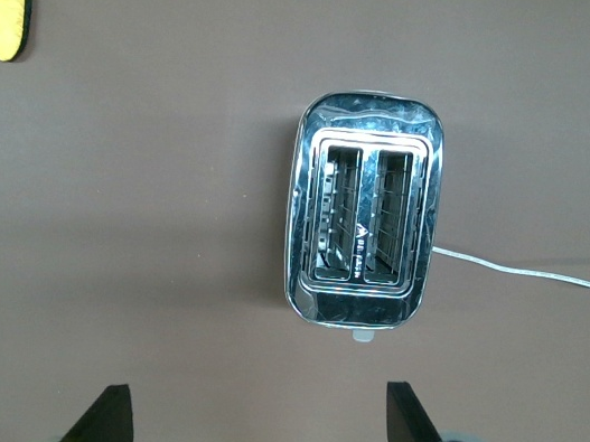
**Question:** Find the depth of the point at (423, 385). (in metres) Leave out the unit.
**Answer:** 0.67

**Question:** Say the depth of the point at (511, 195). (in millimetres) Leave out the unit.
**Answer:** 640

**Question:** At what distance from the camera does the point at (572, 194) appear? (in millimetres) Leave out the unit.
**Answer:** 642

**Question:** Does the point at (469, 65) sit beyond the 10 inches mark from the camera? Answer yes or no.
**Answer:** yes

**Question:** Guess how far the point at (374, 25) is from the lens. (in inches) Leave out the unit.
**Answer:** 24

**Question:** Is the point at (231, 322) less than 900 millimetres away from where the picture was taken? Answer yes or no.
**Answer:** yes

